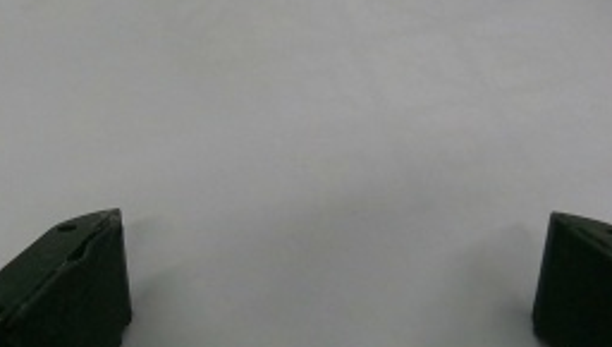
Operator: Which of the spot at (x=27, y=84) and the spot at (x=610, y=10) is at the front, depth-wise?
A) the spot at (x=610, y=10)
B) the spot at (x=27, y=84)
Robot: B) the spot at (x=27, y=84)
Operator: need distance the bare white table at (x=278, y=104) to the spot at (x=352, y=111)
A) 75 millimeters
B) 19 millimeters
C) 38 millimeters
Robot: B) 19 millimeters
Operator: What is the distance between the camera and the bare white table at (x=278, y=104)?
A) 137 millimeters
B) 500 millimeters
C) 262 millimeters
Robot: A) 137 millimeters
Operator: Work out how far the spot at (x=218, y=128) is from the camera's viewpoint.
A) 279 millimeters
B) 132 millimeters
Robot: B) 132 millimeters
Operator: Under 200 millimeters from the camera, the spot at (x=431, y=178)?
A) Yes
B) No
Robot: A) Yes
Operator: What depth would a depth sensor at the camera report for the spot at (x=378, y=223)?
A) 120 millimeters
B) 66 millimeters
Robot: A) 120 millimeters
